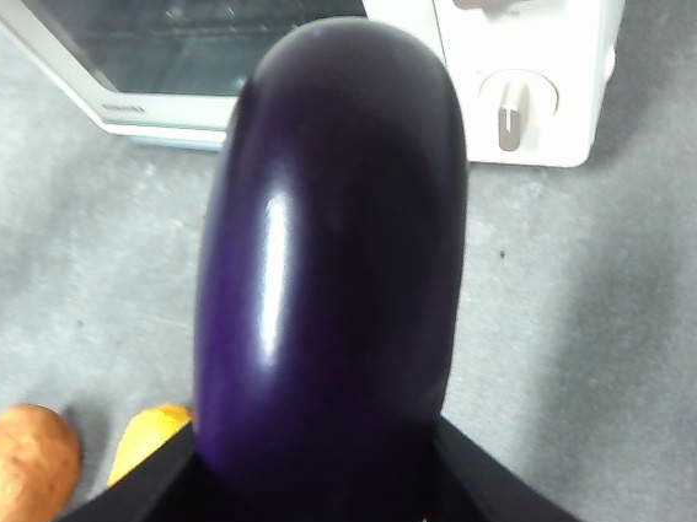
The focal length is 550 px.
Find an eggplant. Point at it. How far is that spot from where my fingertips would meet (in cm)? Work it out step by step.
Where the fingertips would meet: pixel (317, 426), depth ≈ 12.3 cm
Eggplant: pixel (334, 238), depth ≈ 7.6 cm
Ahead = object depth − fingertip depth = 7.6 − 12.3 = -4.7 cm
Right of the fingertips ≈ 0.2 cm
Down from the fingertips ≈ -3.7 cm
Straight-line distance = √(ahead² + right² + down²) = √((-4.7)² + 0.2² + (-3.7)²) = 6.0 cm
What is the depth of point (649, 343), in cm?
27.8
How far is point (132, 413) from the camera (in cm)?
36.8
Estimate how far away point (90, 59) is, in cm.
37.9
